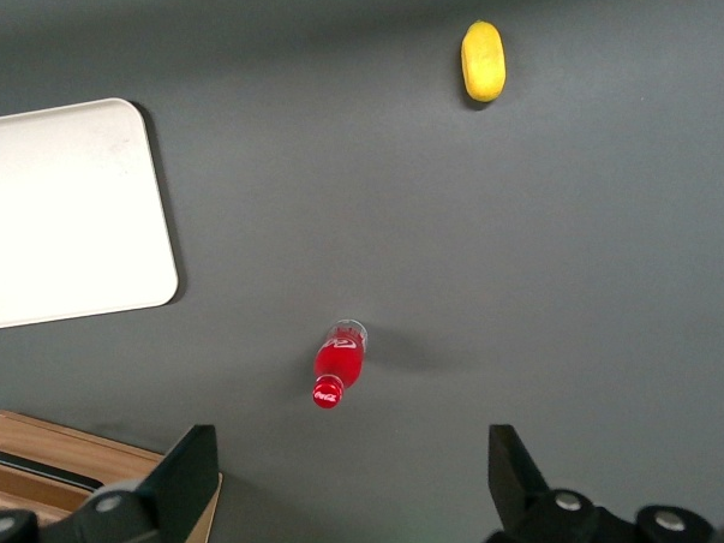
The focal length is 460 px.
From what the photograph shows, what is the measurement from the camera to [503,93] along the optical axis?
0.570 meters

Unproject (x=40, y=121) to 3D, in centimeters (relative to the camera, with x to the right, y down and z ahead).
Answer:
(-41.7, -19.4, 60.9)

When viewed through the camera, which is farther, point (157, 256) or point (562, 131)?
point (157, 256)

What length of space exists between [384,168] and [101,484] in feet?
1.737

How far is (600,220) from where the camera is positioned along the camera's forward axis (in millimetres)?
588

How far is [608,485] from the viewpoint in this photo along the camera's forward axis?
2.120 feet

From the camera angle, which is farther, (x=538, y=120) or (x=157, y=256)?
(x=157, y=256)

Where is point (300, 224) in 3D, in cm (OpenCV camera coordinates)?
(-8.0, -6.2, 61.3)

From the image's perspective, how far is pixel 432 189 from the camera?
1.952 feet

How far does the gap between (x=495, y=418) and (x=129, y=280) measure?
1.773 ft

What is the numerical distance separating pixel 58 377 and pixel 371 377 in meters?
0.450

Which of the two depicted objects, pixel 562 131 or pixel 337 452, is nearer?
pixel 562 131

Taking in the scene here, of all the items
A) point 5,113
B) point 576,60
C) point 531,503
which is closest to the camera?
point 531,503

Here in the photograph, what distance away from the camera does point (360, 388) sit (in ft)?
2.115

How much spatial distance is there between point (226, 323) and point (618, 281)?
0.532 metres

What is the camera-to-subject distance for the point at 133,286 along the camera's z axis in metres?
0.639

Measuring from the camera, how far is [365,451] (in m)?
0.659

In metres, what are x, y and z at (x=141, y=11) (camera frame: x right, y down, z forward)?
(-0.274, -0.324, 0.582)

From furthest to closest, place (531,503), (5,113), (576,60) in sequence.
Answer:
(5,113) > (576,60) > (531,503)

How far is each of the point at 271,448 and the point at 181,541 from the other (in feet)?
1.929

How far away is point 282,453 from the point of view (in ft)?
2.189

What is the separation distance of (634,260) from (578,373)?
16.9 centimetres

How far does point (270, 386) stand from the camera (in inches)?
25.67
